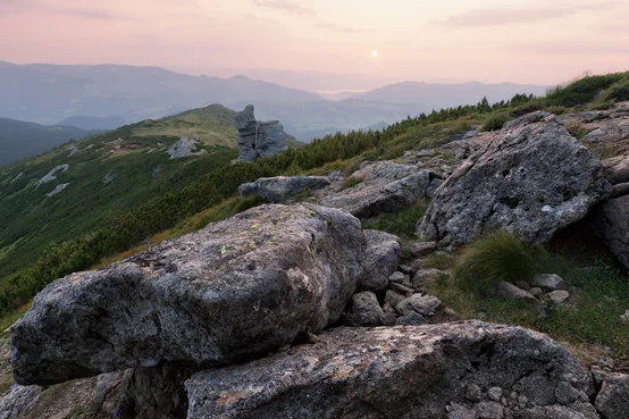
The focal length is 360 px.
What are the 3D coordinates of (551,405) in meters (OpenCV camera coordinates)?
(2.99, 2.48, 4.55)

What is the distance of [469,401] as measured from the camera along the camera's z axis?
483cm

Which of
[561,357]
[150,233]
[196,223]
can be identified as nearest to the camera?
[561,357]

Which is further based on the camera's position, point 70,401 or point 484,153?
point 484,153

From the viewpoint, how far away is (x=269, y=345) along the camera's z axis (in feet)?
17.5

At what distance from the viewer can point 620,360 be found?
5.12 m

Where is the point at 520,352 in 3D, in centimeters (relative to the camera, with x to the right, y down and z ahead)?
(285, 198, 497)

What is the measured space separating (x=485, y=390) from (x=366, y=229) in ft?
19.5

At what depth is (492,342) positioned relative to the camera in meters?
5.08

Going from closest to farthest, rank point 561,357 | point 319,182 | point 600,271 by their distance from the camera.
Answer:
point 561,357 → point 600,271 → point 319,182

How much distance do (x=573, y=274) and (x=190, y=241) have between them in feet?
24.9

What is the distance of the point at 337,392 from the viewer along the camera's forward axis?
4.58 metres

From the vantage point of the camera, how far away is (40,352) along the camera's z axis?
6.47m

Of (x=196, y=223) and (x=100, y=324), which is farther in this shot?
(x=196, y=223)

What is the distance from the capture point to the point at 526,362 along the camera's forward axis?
16.2 ft

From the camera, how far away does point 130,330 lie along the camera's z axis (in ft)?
19.4

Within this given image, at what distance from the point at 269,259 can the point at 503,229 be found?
19.5 feet

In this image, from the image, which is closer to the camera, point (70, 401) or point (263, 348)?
point (263, 348)

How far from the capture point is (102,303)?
592cm

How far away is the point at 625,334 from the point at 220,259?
20.8 ft

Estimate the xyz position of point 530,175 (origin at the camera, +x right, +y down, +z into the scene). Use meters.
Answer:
(5.39, -0.85, 8.87)

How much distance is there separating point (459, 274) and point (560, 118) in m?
13.5

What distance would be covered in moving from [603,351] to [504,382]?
68.5 inches
